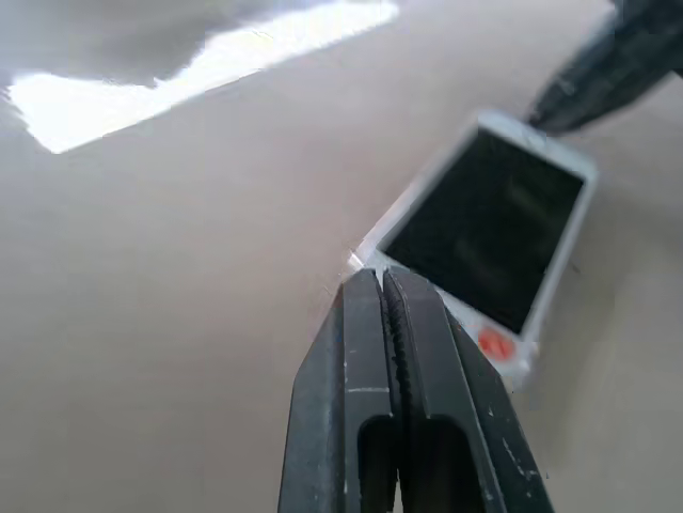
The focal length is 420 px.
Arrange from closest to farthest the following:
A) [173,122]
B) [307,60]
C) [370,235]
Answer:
[370,235] < [173,122] < [307,60]

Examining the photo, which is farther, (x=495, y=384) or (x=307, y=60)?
(x=307, y=60)

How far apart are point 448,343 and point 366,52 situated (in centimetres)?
22.4

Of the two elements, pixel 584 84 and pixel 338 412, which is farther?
pixel 584 84

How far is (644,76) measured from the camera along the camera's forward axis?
0.534 ft

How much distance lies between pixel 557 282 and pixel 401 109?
11.4 cm

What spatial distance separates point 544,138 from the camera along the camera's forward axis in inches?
7.73

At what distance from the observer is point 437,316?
0.235 feet

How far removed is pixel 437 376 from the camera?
61 mm

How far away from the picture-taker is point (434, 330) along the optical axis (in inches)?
2.70

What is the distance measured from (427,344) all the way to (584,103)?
0.156 meters

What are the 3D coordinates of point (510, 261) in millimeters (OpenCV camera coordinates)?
(61, 1, 152)

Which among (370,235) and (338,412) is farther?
(370,235)

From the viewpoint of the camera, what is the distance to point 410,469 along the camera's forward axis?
61mm

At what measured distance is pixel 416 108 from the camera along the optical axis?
21.3 centimetres

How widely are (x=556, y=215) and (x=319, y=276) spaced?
0.337 feet

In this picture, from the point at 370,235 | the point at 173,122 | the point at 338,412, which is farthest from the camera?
the point at 173,122

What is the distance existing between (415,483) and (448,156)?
0.494 ft

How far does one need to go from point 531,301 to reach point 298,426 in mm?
111

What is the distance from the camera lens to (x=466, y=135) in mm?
196

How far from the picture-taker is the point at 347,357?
65mm

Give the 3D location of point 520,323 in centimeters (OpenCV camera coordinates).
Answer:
(5.8, 2.1, 13.7)

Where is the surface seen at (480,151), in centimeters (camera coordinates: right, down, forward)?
(6.2, -4.8, 18.7)
